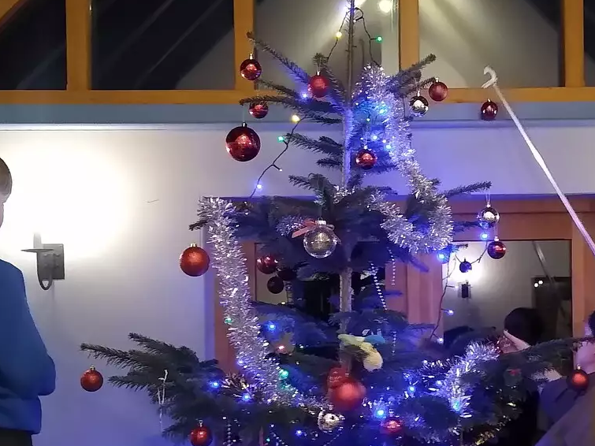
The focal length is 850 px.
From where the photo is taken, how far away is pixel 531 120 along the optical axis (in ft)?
10.9

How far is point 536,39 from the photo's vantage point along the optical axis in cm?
357

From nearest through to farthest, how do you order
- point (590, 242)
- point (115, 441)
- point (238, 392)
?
1. point (238, 392)
2. point (590, 242)
3. point (115, 441)

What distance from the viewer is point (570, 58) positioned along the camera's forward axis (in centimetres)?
340

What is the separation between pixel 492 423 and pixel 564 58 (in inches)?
71.4

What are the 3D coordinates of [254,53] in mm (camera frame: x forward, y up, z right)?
(3536, 676, -166)

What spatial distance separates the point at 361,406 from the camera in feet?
6.76

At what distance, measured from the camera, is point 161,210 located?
339 cm

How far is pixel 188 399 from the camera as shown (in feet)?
7.01

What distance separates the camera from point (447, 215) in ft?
7.38

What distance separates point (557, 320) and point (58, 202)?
2024 mm

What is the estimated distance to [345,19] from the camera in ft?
11.9

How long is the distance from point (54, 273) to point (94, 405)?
0.53 metres

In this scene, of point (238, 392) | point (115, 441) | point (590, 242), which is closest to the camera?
point (238, 392)

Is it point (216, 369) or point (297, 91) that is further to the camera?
point (297, 91)

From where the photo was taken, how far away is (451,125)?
3331 millimetres

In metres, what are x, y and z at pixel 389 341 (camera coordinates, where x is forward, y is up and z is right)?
(2.15, -0.30, 0.24)

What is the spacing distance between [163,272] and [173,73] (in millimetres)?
837

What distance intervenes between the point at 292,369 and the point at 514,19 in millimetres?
2157

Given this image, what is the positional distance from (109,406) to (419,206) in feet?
5.54

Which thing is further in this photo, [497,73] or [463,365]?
[497,73]

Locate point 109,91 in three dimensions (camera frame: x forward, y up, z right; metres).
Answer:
(3.59, 0.52, -0.75)

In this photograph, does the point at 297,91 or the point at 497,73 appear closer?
the point at 297,91
